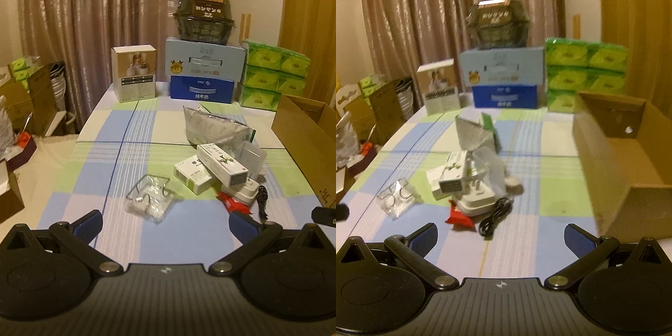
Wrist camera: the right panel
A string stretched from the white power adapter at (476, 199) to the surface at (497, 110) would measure 0.439 m.
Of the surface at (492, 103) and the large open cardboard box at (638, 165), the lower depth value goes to the large open cardboard box at (638, 165).
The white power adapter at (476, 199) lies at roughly 0.305 m from the camera.
